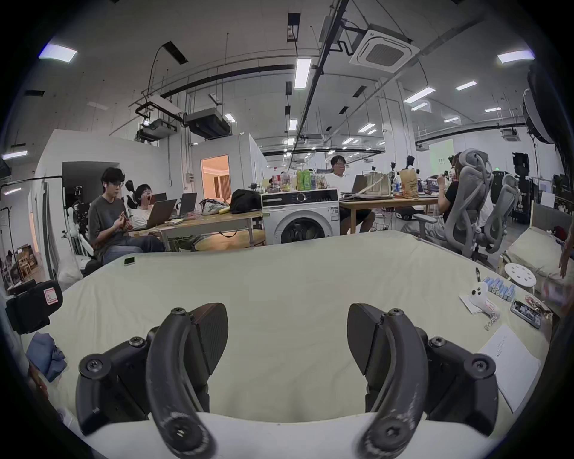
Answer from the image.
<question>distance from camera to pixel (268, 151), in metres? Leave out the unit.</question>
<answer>7.414</answer>
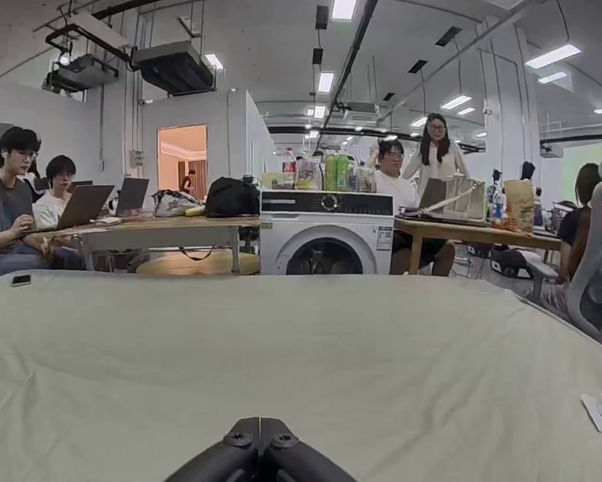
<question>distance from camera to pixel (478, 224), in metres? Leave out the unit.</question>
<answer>1.308</answer>
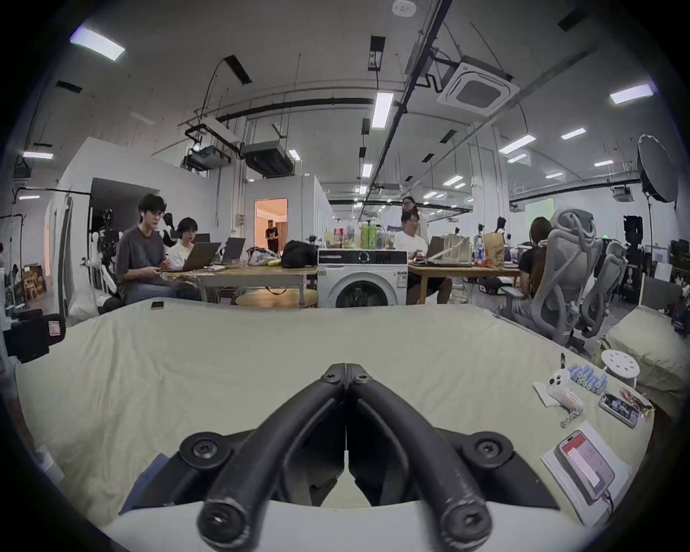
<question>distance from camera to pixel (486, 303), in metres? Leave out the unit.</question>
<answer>2.873</answer>
